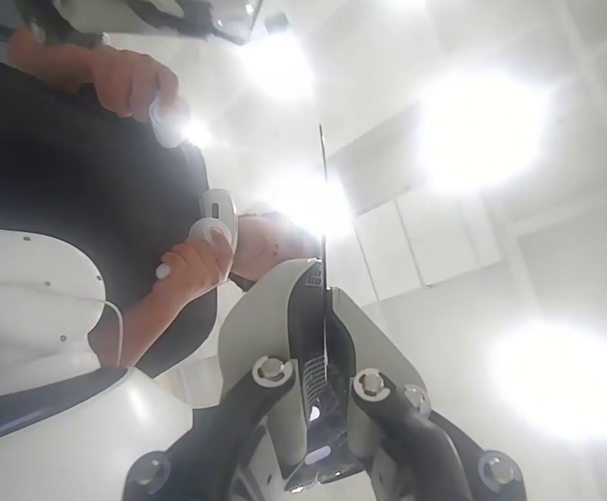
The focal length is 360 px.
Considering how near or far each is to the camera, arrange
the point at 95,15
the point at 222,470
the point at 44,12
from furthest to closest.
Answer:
the point at 44,12
the point at 95,15
the point at 222,470

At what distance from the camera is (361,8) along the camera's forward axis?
4.847 meters

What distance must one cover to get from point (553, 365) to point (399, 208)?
2687 millimetres

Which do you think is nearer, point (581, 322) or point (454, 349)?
point (581, 322)

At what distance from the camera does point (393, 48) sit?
4731 mm

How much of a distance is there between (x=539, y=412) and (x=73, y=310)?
4.701 meters

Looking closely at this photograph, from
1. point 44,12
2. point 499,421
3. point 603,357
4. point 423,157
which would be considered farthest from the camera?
point 423,157

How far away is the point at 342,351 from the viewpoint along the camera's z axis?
0.368 feet

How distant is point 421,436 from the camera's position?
7.2 cm

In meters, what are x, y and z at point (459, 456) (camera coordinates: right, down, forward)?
(0.034, 0.044, 0.069)

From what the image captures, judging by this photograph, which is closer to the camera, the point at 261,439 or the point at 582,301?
the point at 261,439

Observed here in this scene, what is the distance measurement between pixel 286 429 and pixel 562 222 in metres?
4.621

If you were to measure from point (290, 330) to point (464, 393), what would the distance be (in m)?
4.762

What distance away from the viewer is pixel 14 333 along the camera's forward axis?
1.077 feet

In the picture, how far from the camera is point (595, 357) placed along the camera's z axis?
134.53 inches

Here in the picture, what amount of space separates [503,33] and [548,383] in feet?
13.388

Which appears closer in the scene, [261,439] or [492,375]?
[261,439]

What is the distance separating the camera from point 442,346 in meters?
4.312

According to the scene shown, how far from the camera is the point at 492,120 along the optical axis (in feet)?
13.992

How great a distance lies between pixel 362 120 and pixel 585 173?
279.2 cm

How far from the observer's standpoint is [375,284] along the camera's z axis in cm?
492.4

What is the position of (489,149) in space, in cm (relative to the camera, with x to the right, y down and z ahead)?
(225.4, -123.2, 427.5)

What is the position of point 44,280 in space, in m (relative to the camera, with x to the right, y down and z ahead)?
(-0.253, 0.029, 0.354)
